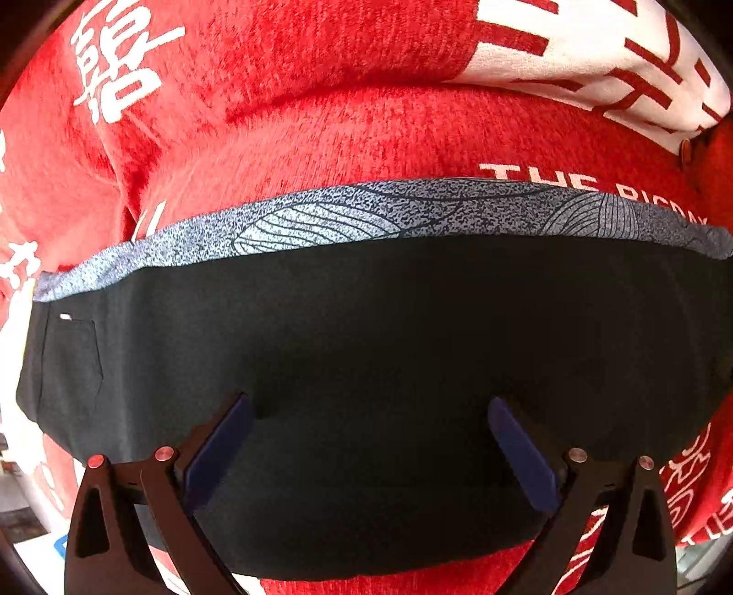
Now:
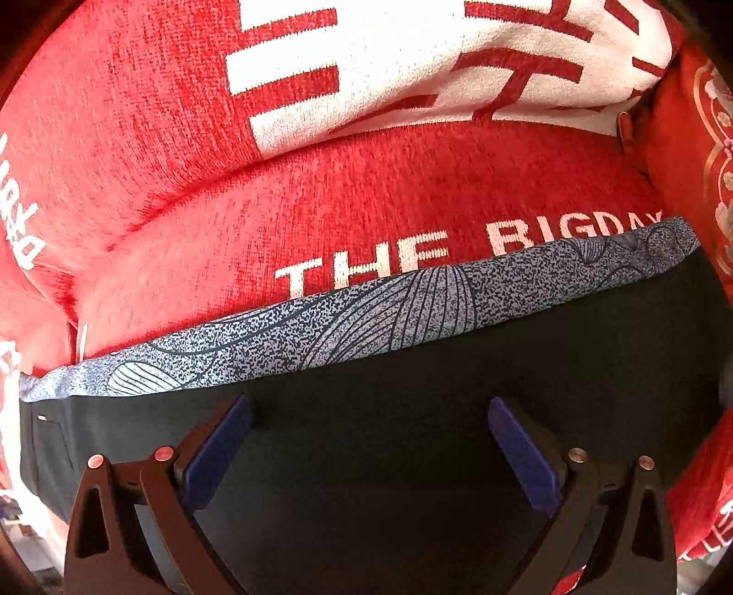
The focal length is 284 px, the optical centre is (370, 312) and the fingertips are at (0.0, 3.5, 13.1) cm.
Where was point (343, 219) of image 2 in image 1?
[527, 146]
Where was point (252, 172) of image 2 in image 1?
[426, 88]
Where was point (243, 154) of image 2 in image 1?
[453, 66]
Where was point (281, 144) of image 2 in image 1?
[479, 73]
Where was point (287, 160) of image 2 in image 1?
[459, 90]
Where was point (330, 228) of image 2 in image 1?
[519, 149]
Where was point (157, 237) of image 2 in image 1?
[305, 115]
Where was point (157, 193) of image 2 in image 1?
[350, 65]
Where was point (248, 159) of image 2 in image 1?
[451, 73]
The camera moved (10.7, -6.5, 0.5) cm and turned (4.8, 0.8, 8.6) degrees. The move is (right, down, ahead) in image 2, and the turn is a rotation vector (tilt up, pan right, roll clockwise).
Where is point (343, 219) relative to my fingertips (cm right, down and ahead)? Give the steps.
Match in image 1: (527, 146)
Lens distortion: too large to triangulate
Estimated depth ≈ 15.9 cm
Right of the camera ≈ -1.6 cm
Down from the camera ≈ -5.4 cm
From the fingertips = (right, down, depth) − fingertips = (-1.6, -5.4, 15.9) − (0.0, 3.5, 13.1) = (-1.6, -8.9, 2.8) cm
Is that point where the fingertips would close? no
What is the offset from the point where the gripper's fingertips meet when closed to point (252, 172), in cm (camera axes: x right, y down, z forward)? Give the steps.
Match in image 1: (426, 88)
Lens distortion: too large to triangulate
Estimated depth ≈ 18.5 cm
Right of the camera ≈ -9.1 cm
Down from the camera ≈ -10.8 cm
From the fingertips = (right, down, depth) − fingertips = (-9.1, -10.8, 18.5) − (0.0, 3.5, 13.1) = (-9.1, -14.3, 5.4) cm
Is that point where the fingertips would close? no
